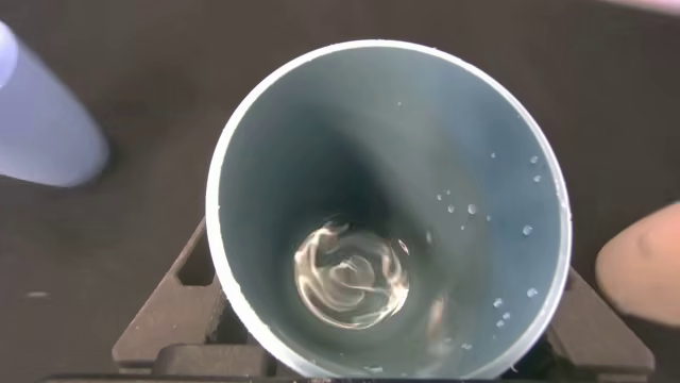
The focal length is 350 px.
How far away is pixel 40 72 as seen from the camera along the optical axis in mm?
198

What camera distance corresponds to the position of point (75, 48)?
1.008ft

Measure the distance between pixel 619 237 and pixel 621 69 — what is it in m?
0.179

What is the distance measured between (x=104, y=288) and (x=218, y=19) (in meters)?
0.246

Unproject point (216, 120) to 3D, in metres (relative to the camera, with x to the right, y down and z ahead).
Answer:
(-0.099, -0.061, 0.281)

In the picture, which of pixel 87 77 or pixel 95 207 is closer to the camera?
pixel 95 207

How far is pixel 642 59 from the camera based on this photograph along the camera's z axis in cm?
31.0

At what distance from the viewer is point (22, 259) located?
24.1 cm

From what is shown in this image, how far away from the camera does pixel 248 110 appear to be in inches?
5.89

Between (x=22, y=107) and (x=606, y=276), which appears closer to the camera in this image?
(x=22, y=107)

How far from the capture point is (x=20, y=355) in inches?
8.61

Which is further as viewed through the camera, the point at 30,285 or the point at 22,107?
the point at 30,285

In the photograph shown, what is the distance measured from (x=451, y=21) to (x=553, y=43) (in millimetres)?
95

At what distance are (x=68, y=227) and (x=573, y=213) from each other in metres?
0.373

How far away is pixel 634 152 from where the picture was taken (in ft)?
0.901

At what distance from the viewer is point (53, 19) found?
1.048 ft

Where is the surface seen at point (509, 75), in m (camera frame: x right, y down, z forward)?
(0.151, -0.105, 0.300)
